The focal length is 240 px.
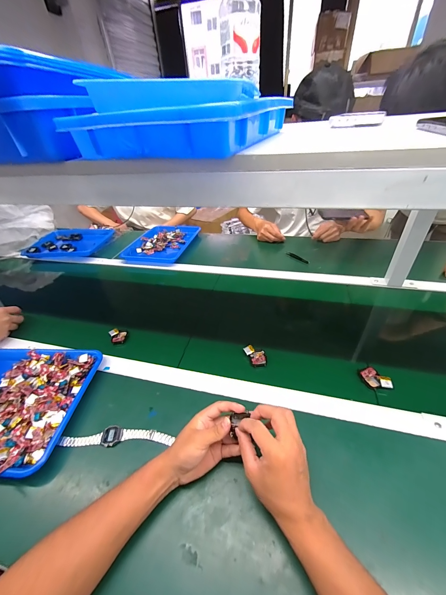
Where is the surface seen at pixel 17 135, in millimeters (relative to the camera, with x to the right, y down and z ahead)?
(-232, -183, 273)

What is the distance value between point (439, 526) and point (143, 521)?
396 millimetres

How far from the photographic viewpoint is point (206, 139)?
0.23 metres

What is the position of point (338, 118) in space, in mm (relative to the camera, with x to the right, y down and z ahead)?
(182, -281, 380)

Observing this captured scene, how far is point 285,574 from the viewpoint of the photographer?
295 mm

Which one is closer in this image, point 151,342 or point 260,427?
point 260,427

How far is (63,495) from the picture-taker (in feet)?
1.23

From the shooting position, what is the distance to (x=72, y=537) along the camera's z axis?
0.29m

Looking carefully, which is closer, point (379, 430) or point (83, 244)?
point (379, 430)

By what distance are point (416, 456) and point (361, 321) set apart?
642 millimetres

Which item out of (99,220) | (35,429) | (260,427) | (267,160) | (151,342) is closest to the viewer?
(267,160)

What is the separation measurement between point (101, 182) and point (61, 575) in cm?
45.4

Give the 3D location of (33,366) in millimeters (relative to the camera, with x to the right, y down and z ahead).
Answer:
(-431, 155, 549)

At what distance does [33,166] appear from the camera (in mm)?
308

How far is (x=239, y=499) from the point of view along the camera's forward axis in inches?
13.96

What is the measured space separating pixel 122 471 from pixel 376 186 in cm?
53.0

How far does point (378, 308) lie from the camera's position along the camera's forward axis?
78.4 centimetres

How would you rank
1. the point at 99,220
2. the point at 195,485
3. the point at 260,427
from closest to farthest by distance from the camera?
the point at 260,427 < the point at 195,485 < the point at 99,220

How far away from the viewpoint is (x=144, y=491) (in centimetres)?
33.3

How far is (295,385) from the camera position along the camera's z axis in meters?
0.50

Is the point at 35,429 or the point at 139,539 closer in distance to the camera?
the point at 139,539

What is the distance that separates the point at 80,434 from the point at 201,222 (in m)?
2.08

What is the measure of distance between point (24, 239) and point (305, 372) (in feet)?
4.13
